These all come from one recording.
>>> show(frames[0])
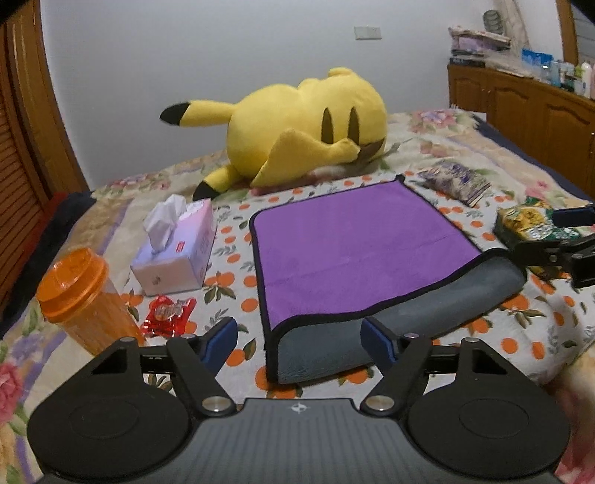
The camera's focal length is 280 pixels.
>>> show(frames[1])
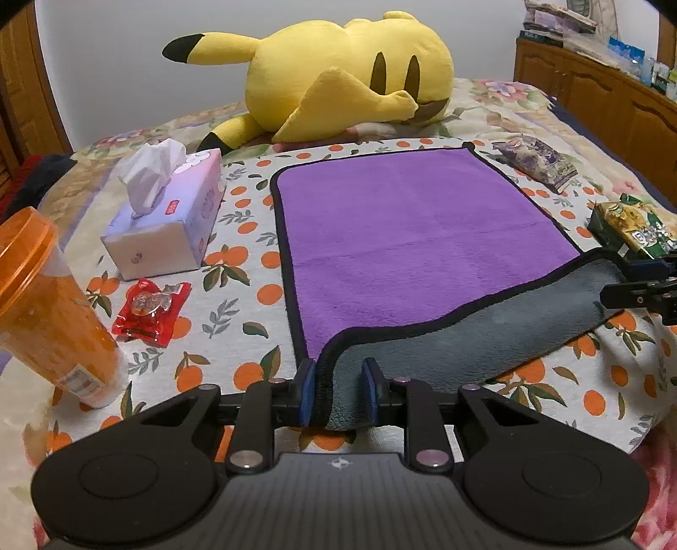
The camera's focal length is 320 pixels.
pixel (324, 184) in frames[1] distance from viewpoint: 13 in
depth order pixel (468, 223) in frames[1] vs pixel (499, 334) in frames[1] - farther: Pixel (468, 223) in frames[1]
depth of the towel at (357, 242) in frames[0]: 14 in
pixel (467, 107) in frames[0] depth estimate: 54 in
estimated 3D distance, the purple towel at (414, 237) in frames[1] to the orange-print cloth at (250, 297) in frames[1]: 6 in
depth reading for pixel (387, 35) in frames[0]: 48 in
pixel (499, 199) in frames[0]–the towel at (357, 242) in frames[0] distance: 12 in
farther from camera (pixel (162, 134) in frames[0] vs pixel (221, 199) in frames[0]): Pixel (162, 134) in frames[0]
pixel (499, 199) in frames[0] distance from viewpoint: 16 in
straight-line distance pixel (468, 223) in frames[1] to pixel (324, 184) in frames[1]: 6 in
